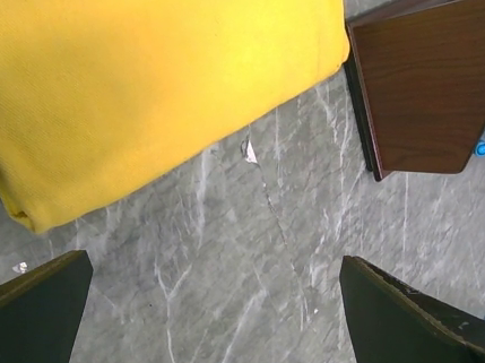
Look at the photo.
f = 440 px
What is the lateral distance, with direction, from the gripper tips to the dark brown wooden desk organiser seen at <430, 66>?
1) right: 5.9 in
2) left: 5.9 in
1)
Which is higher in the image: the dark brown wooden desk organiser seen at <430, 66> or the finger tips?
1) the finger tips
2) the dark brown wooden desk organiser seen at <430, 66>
2)
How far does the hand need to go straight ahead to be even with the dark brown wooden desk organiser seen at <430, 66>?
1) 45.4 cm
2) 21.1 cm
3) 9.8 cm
2)
